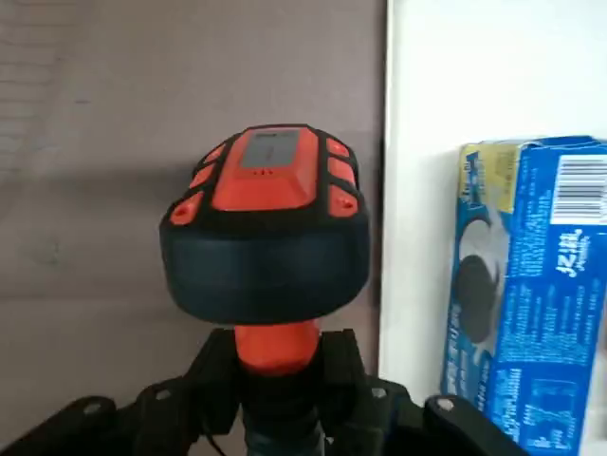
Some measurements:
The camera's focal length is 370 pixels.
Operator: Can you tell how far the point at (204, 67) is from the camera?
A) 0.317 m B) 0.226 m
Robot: B
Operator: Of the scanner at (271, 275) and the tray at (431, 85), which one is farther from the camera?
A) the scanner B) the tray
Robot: B
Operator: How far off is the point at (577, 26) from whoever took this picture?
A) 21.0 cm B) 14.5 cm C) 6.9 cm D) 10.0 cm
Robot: A
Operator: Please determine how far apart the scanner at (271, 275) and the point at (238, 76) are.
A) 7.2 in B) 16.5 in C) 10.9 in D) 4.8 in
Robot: A
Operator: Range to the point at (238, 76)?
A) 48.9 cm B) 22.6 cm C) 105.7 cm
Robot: B
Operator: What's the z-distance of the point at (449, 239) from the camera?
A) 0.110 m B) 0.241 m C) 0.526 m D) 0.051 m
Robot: B
